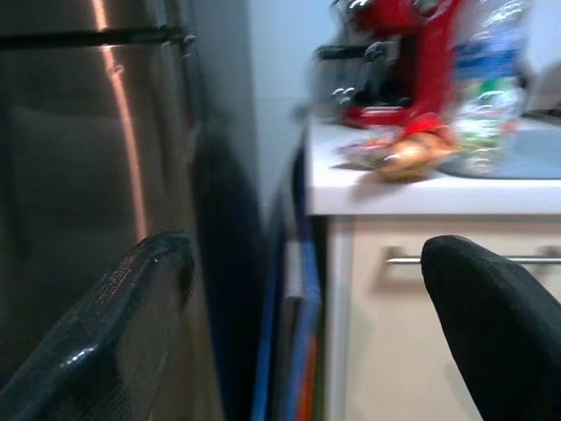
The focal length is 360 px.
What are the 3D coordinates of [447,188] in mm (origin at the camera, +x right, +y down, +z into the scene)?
(174, -24, 373)

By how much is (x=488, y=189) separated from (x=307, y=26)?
0.638 meters

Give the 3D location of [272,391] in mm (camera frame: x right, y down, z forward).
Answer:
(-11, 197, 386)

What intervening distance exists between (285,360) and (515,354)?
327 millimetres

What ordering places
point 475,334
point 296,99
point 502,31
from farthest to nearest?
point 296,99 > point 502,31 > point 475,334

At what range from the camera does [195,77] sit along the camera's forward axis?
38.1 centimetres

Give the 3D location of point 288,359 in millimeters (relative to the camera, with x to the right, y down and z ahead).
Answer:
(6, 150, 359)

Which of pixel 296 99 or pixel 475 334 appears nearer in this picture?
pixel 475 334

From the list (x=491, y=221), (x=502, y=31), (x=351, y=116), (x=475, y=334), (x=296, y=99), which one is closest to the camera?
(x=475, y=334)

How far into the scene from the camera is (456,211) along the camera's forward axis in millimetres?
382

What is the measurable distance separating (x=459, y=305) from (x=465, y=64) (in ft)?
1.164

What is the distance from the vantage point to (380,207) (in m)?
0.385

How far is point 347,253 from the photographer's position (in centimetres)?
42.3

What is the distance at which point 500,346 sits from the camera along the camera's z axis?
68 millimetres

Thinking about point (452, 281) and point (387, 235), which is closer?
point (452, 281)

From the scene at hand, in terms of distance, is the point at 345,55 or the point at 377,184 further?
the point at 345,55

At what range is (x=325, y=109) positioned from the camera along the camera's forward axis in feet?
2.897

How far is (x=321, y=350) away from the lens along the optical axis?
0.506 metres

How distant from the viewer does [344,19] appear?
0.713 metres

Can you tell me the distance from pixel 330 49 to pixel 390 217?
486 millimetres

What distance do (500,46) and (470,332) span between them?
358 mm

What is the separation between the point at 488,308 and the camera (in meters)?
0.072
